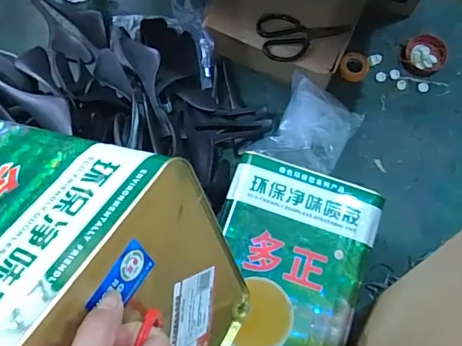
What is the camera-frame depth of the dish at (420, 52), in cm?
99.2
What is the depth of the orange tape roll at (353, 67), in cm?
98.6
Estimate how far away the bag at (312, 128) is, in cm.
91.3
